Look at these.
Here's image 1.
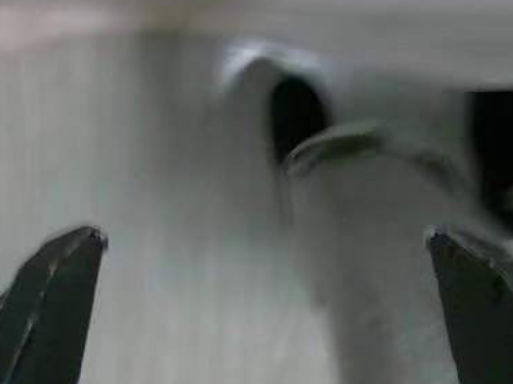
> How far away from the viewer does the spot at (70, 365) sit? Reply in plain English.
The spot at (70, 365) lies at roughly 9.0 cm from the camera.
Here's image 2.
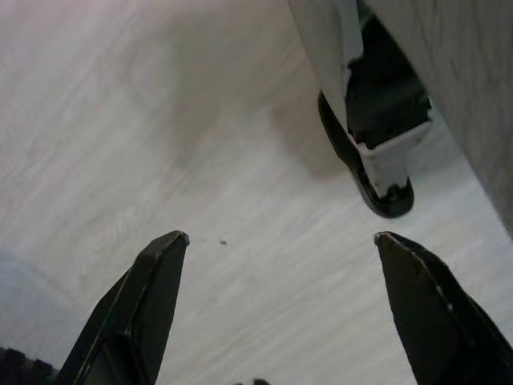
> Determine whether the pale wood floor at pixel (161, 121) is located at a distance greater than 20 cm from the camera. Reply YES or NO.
YES
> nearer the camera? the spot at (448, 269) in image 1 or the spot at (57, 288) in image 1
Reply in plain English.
In the comparison between the spot at (448, 269) in image 1 and the spot at (57, 288) in image 1, the closer to the camera is the spot at (57, 288) in image 1.
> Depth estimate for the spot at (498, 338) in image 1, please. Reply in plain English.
The spot at (498, 338) in image 1 appears at a camera distance of 9.0 cm.
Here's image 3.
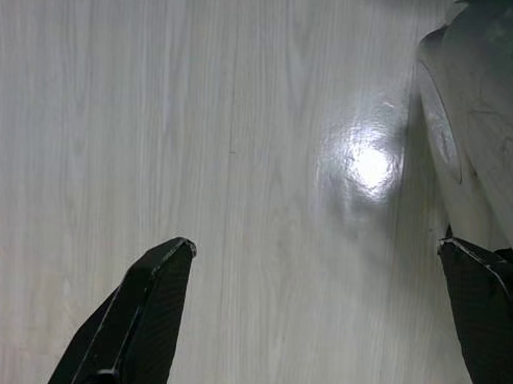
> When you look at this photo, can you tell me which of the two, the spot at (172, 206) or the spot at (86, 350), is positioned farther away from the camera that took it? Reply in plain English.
Of the spot at (172, 206) and the spot at (86, 350), the one farther from the camera is the spot at (172, 206).
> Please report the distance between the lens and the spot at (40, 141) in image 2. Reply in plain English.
The range from the camera to the spot at (40, 141) in image 2 is 51.5 cm.
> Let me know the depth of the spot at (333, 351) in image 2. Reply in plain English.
The estimated depth of the spot at (333, 351) in image 2 from the camera is 58.7 cm.
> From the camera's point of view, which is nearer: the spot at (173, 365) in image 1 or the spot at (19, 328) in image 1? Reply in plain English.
Comparing how far the spot at (173, 365) in image 1 and the spot at (19, 328) in image 1 are from the camera, the nearer is the spot at (19, 328) in image 1.
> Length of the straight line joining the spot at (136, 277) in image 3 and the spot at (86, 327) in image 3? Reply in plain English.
Taking depth into account, the spot at (136, 277) in image 3 and the spot at (86, 327) in image 3 are 1.3 cm apart.
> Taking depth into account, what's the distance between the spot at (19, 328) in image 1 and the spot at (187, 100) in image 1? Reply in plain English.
A straight line from the spot at (19, 328) in image 1 to the spot at (187, 100) in image 1 would be 52.9 cm long.
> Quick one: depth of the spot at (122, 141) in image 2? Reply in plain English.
The camera is separated from the spot at (122, 141) in image 2 by 50.7 cm.
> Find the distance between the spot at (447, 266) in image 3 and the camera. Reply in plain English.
Relative to the camera, the spot at (447, 266) in image 3 sits at a depth of 10.6 cm.
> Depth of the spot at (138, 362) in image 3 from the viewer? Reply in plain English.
From the lens, the spot at (138, 362) in image 3 is about 7.4 cm away.
